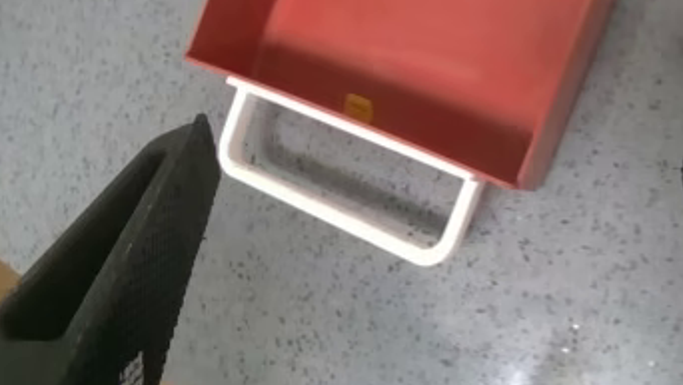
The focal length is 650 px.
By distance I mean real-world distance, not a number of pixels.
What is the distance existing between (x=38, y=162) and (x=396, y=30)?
11.41 inches

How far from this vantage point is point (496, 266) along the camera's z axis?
0.34 metres

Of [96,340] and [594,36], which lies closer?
[96,340]

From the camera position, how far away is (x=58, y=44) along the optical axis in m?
0.49

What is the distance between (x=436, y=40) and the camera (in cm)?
35.8

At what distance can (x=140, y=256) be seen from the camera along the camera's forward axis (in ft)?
0.30

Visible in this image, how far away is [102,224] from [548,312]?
11.01 inches

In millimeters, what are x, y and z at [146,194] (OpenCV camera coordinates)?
(-29, 0, 99)

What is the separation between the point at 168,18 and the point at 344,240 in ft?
0.66

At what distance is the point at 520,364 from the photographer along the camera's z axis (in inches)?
13.18

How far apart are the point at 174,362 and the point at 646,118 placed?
1.052 feet

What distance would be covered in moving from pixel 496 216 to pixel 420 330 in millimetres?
76

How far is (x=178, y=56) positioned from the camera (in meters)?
0.44

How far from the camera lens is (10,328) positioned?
3.21 inches

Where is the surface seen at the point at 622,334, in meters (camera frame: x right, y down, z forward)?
(0.140, 0.071, 0.313)

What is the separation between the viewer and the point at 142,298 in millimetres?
93

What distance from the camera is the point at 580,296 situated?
1.059 feet

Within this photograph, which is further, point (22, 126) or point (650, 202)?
point (22, 126)

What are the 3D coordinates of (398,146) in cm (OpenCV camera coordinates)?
(2.8, -2.2, 31.2)

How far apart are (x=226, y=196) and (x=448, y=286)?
154mm

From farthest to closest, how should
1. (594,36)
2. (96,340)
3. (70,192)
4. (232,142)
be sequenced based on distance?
(70,192), (232,142), (594,36), (96,340)

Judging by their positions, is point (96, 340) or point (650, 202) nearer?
point (96, 340)

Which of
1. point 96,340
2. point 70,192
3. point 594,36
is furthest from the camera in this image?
point 70,192
